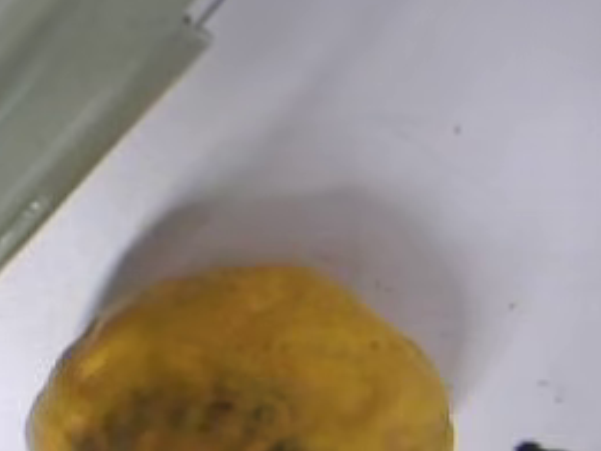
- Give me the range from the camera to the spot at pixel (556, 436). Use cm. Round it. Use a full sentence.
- Measured from the camera, the spot at pixel (556, 436) is 24 cm away.
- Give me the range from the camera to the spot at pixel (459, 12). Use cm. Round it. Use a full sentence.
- Measured from the camera, the spot at pixel (459, 12) is 21 cm away.
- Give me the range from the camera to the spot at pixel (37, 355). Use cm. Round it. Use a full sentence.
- Measured from the camera, the spot at pixel (37, 355) is 23 cm away.
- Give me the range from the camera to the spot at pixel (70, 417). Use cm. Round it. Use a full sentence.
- Measured from the camera, the spot at pixel (70, 417) is 18 cm away.
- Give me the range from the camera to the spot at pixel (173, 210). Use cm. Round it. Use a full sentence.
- Measured from the camera, the spot at pixel (173, 210) is 22 cm away.
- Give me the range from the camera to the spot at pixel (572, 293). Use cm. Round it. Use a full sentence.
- Measured from the camera, the spot at pixel (572, 293) is 23 cm away.
